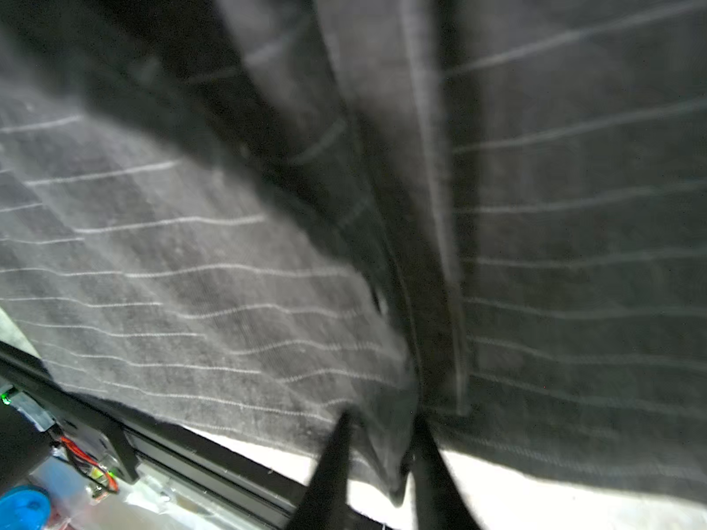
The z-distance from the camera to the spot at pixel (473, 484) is 104 mm.
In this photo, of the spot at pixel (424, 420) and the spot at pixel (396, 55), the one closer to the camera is the spot at pixel (396, 55).
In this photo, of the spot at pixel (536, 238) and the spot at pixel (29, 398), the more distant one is the spot at pixel (29, 398).
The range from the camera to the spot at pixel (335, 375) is 96 mm.
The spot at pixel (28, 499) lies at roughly 497 mm from the camera.
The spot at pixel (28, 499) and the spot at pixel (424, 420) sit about 713 mm from each other.
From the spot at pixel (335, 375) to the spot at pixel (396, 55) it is 82 mm.
